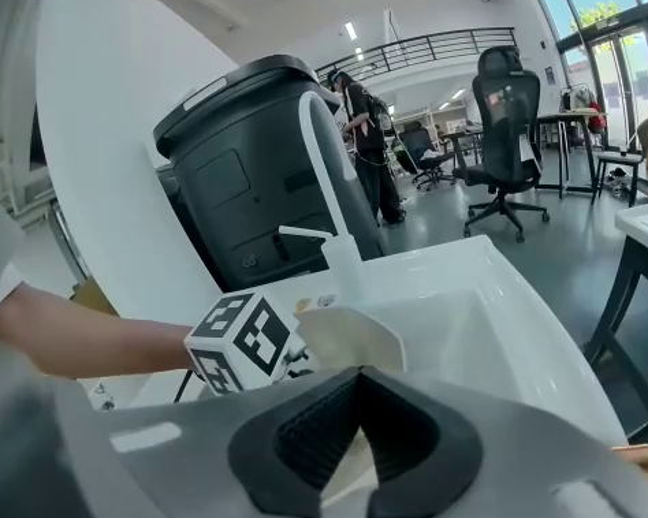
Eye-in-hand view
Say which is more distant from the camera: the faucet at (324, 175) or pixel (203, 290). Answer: pixel (203, 290)
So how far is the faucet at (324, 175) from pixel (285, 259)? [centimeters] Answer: about 37.7 cm
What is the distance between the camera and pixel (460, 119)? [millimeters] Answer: about 3880 mm
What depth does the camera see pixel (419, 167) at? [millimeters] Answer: about 2840 mm
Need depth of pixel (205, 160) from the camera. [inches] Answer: about 20.5 in
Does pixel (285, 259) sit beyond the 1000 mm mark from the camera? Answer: nope
